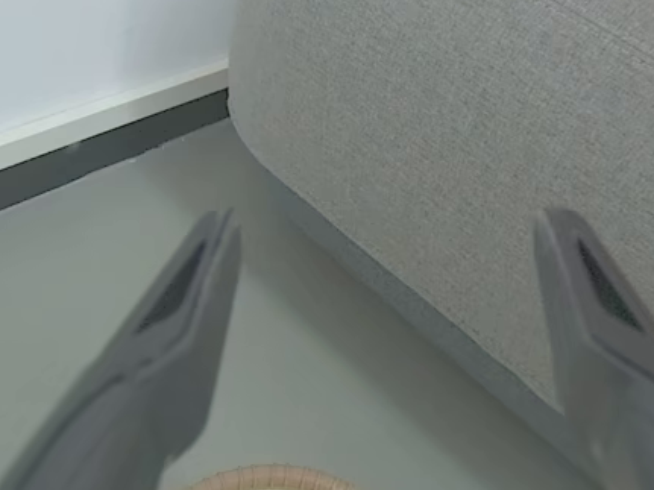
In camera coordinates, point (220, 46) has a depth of 27 inches.
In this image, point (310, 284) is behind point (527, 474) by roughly 3 inches.
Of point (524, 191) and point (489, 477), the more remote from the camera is point (489, 477).
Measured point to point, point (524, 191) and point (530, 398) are 6 inches apart.
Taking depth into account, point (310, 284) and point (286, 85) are 7 inches apart.
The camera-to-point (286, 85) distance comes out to 19 inches.
